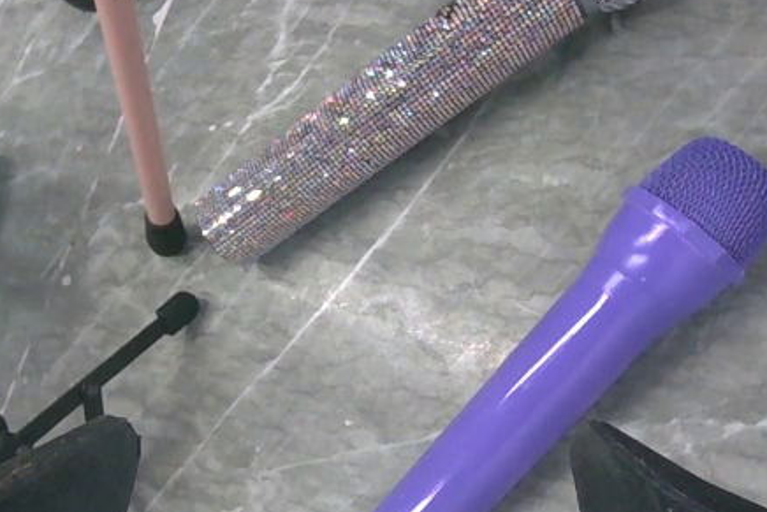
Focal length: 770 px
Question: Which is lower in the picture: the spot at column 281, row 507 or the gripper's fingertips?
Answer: In the picture, the spot at column 281, row 507 appears lower than the gripper's fingertips.

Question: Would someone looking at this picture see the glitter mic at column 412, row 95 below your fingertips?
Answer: No.

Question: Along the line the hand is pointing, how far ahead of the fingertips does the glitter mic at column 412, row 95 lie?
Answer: Around 0.193 meters forward.

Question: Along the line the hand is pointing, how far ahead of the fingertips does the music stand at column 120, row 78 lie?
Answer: Around 0.187 meters forward.

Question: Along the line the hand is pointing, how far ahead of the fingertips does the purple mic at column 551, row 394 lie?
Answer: Around 0.073 meters forward.

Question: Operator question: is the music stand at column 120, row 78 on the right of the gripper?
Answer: no

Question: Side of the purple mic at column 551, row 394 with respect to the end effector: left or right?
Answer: Right.

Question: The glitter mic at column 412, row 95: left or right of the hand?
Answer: Right, no doubt.

